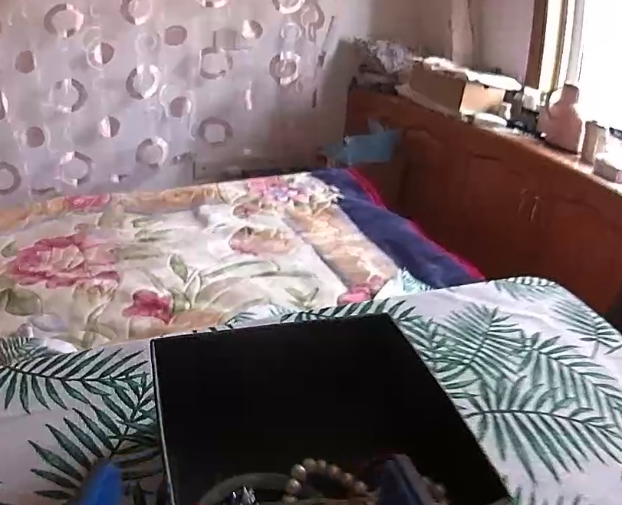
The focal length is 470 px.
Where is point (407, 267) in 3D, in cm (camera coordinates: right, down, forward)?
(21.6, 2.8, 104.5)

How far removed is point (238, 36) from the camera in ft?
6.096

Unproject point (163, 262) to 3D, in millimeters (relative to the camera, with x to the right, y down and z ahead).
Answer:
(-307, 16, 960)

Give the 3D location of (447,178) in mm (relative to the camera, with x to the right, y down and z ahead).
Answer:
(519, -292, 1738)

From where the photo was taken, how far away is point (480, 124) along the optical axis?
157.7cm

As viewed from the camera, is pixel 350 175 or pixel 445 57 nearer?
pixel 350 175

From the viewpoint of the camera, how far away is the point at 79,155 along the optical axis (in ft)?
5.812

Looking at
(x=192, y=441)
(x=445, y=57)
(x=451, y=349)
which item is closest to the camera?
(x=192, y=441)

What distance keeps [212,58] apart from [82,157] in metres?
0.682

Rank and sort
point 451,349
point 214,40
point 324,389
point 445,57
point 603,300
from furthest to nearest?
point 445,57, point 214,40, point 603,300, point 451,349, point 324,389

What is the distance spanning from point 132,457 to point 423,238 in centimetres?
105.1

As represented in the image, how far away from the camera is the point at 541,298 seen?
41.4 centimetres

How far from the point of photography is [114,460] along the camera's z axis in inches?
8.21

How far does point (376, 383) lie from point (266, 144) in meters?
1.957

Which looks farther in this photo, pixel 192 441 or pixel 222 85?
pixel 222 85

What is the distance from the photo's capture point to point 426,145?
1.815 meters

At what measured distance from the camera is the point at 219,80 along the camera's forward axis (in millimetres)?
1918

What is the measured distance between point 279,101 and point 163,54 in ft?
1.808

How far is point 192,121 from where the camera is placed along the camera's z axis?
1.945m

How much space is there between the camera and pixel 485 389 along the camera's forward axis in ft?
0.956

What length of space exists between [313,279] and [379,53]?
1493 mm

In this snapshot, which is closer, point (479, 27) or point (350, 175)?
point (350, 175)

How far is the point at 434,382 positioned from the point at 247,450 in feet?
0.334
